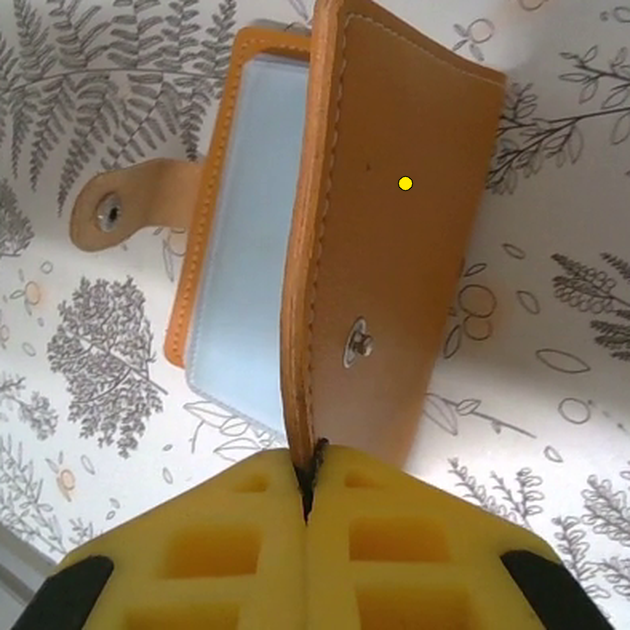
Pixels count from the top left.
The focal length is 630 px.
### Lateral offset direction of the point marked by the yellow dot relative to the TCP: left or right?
Right

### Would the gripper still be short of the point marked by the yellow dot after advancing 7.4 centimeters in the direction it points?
No

